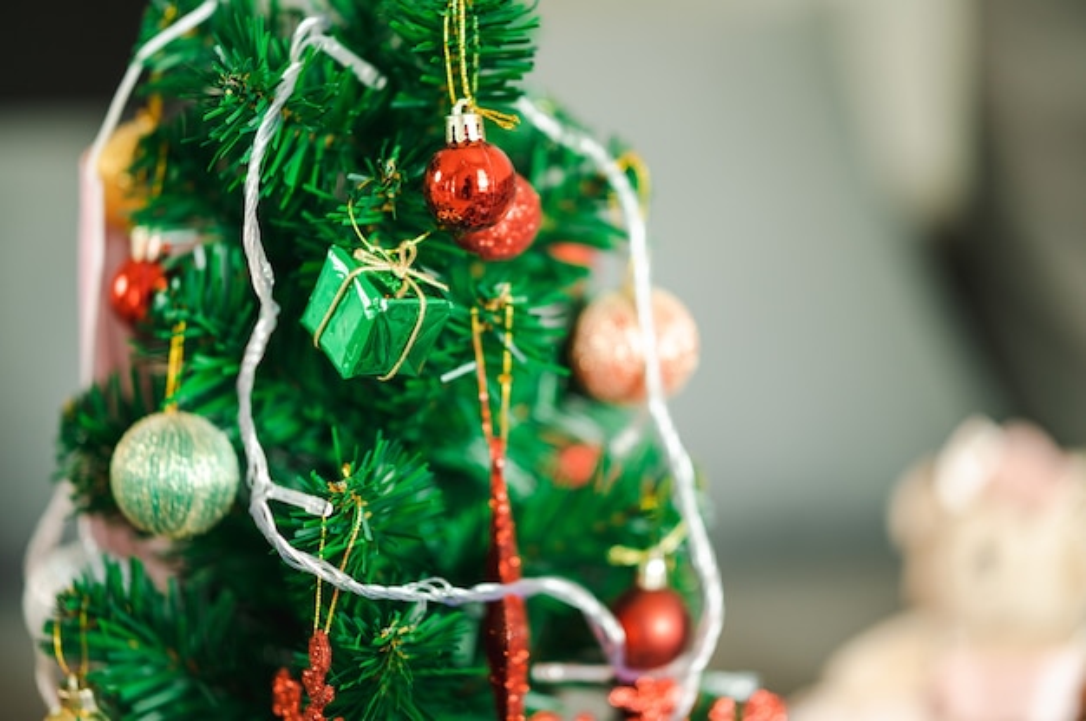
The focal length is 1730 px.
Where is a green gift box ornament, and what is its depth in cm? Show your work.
Pixel: (375, 312)
Edges: (320, 276), (431, 347)
Size in the image = √((431 − 320)² + (347 − 276)²) = 132 px
Actual size ≈ 3.0 cm
Distance = focal length × actual size ÷ size in the image = 1730 × 3.0 ÷ 132 = 39.3 cm
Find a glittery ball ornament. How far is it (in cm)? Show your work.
Pixel: (174, 474)
Edges: (111, 461), (236, 487)
Size in the image = √((236 − 111)² + (487 − 461)²) = 128 px
Actual size ≈ 3.1 cm
Distance = focal length × actual size ÷ size in the image = 1730 × 3.1 ÷ 128 = 41.9 cm
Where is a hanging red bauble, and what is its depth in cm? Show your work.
Pixel: (469, 177)
Edges: (460, 104), (471, 229)
Size in the image = √((471 − 460)² + (229 − 104)²) = 125 px
Actual size ≈ 2.8 cm
Distance = focal length × actual size ÷ size in the image = 1730 × 2.8 ÷ 125 = 38.8 cm
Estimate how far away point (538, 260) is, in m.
0.470
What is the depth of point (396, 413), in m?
0.435
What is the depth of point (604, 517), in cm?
48.8
